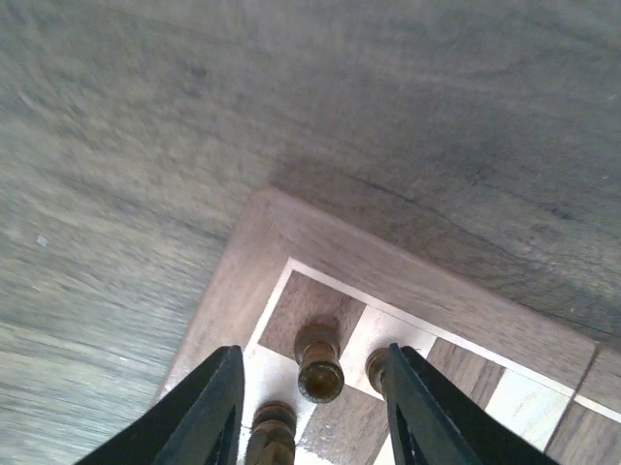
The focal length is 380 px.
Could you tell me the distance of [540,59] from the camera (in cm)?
16.2

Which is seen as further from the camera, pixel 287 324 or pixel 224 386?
pixel 287 324

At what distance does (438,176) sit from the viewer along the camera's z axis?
0.163 m

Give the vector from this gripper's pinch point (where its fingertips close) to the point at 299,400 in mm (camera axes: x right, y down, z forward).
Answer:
(-5, 28, 46)

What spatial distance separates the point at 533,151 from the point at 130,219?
0.578 feet

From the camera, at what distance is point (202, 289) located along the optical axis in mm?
163

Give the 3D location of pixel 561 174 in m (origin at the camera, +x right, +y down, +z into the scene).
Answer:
(0.111, -0.025, 0.165)

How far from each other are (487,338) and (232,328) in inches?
3.76

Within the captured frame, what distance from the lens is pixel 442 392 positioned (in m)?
0.066

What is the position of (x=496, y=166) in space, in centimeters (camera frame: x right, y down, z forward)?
(8.2, -2.9, 16.4)

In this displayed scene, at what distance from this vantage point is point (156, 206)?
0.160 m

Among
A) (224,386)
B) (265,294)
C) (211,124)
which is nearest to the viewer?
(224,386)

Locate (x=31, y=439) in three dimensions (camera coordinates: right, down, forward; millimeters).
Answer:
(-121, 90, 164)

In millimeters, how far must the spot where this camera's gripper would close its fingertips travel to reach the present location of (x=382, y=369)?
44

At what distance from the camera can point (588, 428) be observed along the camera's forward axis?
145 millimetres

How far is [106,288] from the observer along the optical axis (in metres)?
0.161

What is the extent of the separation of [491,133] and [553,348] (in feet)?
0.297

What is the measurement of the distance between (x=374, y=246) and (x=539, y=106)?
101mm

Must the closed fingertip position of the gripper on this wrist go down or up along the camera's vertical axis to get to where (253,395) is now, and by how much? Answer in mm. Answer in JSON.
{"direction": "down", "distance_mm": 26}

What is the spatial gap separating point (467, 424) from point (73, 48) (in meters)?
0.188

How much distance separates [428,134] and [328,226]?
65 millimetres

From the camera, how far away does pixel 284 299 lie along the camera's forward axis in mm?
138

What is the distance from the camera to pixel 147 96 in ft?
0.514

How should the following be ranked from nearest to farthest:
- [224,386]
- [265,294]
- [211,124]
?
1. [224,386]
2. [265,294]
3. [211,124]

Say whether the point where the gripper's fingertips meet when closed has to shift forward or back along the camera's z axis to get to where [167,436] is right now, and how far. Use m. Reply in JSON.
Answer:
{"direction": "back", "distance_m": 0.041}

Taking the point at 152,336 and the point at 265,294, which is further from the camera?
the point at 152,336
